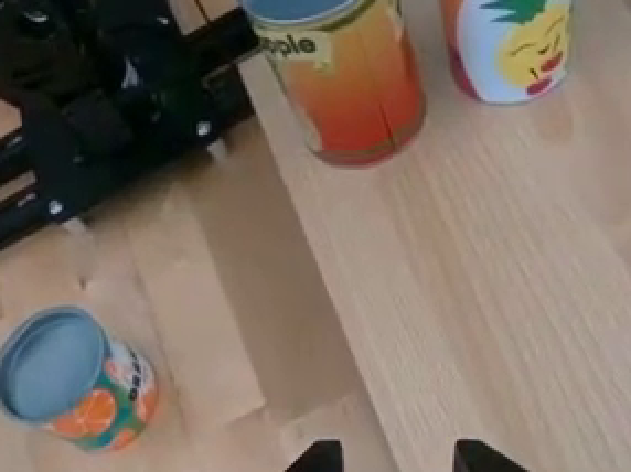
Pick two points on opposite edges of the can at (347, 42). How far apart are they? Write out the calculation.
True size ≈ 6.1 cm
Edge pixels: (269, 60), (405, 30)
Apparent size = √((405 - 269)² + (60 - 30)²) = 139 px
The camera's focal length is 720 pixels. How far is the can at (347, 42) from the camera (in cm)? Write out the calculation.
Distance = focal length × true size / apparent size = 720 × 6.1 / 139 = 31.6 cm
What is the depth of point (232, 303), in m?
0.41
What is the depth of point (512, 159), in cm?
34.6
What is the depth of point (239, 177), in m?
0.45
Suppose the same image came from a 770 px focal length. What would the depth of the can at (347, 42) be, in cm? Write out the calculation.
Distance = focal length × true size / apparent size = 770 × 6.1 / 139 = 33.8 cm
